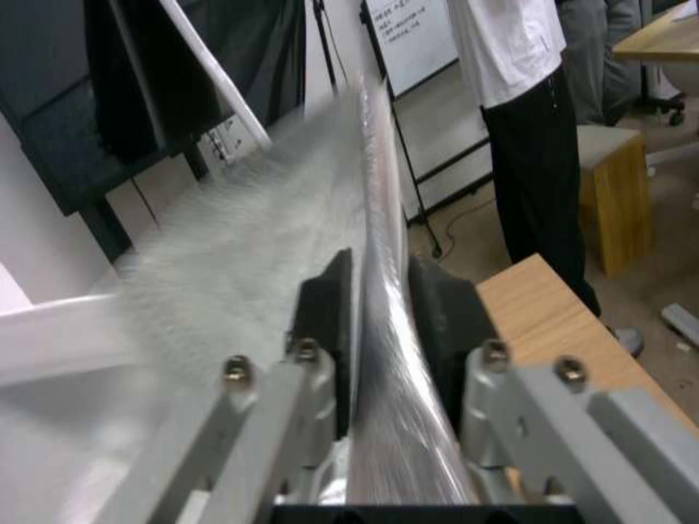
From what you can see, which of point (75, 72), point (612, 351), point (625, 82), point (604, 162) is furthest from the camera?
point (625, 82)

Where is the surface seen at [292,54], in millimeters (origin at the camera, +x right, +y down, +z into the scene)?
(-183, -484, 1080)

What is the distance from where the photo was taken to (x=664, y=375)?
113.7 cm

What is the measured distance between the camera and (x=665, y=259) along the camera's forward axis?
1441mm

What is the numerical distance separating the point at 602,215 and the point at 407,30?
1.243 meters

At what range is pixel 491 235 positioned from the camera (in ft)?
7.120

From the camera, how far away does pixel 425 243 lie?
2.471 meters

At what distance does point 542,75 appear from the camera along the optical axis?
925 millimetres

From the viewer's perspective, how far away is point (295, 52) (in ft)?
3.560

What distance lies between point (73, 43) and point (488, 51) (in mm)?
957

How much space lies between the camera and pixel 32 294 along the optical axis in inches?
25.05

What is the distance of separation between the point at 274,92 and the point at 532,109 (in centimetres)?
72.4

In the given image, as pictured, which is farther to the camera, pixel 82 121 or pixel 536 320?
pixel 82 121

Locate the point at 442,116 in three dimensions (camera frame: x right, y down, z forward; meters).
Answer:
(0.652, -0.796, 2.536)

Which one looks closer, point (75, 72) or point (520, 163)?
point (75, 72)

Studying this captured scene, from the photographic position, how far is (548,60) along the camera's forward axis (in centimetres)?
92.6

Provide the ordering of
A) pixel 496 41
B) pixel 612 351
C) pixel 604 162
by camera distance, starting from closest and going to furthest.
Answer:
pixel 612 351, pixel 496 41, pixel 604 162

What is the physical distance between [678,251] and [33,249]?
2097 millimetres

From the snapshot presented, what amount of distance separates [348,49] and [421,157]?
808 millimetres

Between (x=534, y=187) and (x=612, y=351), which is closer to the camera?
(x=612, y=351)

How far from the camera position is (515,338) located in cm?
51.9

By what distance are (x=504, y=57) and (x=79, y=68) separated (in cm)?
98.9

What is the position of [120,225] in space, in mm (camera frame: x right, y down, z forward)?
(-519, -64, 783)
